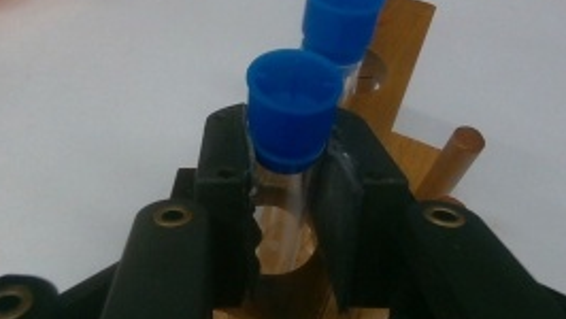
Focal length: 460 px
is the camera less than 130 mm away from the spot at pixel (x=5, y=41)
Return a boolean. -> False
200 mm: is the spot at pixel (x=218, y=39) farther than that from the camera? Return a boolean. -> True
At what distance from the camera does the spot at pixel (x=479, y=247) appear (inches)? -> 2.6 in.
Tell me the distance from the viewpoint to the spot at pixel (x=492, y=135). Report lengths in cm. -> 24.4 cm.
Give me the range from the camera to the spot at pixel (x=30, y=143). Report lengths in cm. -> 21.5 cm.
